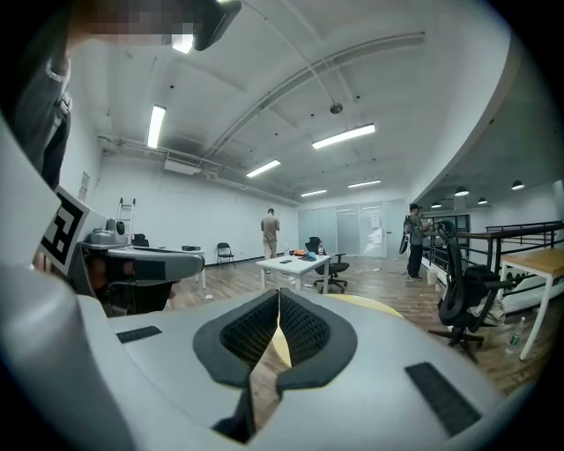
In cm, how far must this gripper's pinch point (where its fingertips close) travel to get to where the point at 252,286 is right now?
286.4

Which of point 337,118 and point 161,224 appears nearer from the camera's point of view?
point 337,118

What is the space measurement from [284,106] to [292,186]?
15.773 ft

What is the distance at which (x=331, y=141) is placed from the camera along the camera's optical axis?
2257 millimetres

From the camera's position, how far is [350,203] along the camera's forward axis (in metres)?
5.773

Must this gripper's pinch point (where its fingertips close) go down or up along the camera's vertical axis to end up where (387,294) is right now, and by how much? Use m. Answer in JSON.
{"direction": "down", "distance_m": 1.215}

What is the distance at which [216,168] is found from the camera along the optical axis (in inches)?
148.09

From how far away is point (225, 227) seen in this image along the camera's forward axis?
449.0 cm

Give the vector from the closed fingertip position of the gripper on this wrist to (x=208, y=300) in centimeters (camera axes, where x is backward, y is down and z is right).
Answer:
(-177.6, 123.3, -118.7)

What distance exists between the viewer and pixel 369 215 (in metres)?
5.200

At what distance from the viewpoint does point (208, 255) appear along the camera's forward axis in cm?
395.4

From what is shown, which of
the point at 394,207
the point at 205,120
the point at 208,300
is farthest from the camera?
the point at 394,207

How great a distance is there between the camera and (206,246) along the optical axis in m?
3.952

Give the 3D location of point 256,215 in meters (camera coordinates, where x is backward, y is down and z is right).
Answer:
(-5.587, -0.355, -0.989)

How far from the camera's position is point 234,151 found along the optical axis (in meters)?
3.861

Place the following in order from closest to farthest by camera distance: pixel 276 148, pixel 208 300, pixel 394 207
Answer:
pixel 208 300, pixel 276 148, pixel 394 207

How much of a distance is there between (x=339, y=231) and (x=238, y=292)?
528.0 cm

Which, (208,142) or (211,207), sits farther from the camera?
(211,207)

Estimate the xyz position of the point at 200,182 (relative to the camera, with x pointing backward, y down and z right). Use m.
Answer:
(-3.887, -1.342, -2.606)

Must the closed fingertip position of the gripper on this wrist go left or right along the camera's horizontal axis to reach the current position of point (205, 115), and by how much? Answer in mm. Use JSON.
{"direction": "left", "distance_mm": 1518}

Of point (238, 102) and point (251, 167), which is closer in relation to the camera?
point (238, 102)

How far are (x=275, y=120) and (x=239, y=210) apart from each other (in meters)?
3.324

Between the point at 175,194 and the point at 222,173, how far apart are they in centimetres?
158.6

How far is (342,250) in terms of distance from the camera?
5.831 meters

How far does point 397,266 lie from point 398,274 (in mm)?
852

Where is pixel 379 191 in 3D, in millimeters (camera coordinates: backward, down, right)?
(-4967, -1409, 4342)

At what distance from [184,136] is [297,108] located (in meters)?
2.727
